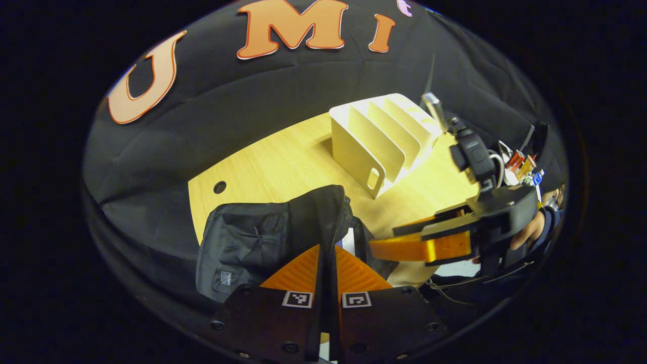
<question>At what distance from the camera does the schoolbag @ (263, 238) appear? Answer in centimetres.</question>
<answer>roughly 32.7 centimetres</answer>
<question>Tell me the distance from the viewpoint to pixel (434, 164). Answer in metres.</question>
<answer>roughly 0.513 metres</answer>
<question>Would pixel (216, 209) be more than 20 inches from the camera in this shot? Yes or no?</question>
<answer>no</answer>
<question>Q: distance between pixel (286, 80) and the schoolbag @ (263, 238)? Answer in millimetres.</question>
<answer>roughly 567 millimetres</answer>
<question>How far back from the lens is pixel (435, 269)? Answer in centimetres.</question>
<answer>roughly 29.5 centimetres</answer>
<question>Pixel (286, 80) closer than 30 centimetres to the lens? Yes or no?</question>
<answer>no</answer>
